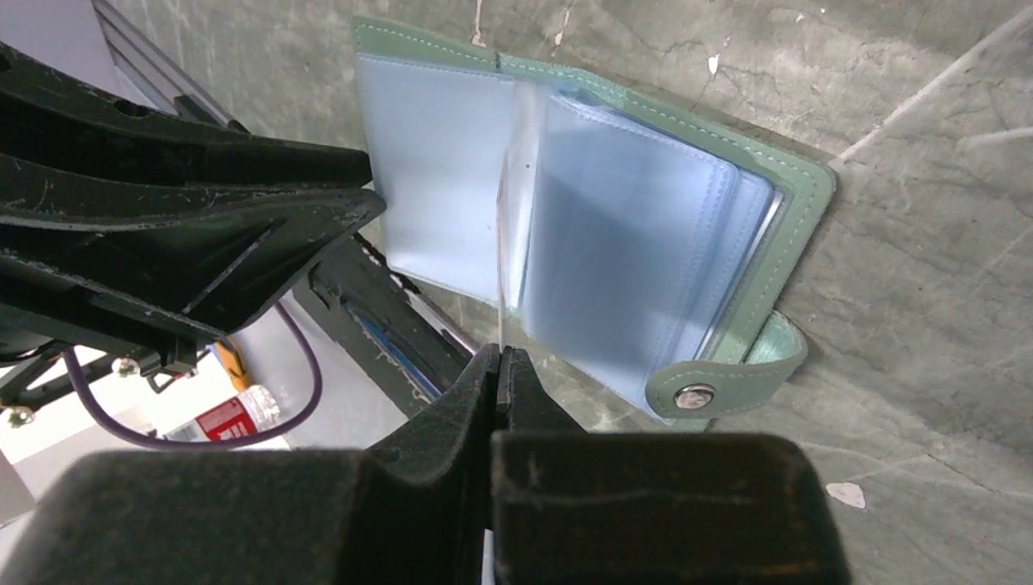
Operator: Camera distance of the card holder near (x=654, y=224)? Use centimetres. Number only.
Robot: 15.0
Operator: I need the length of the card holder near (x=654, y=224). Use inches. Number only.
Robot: 5.6
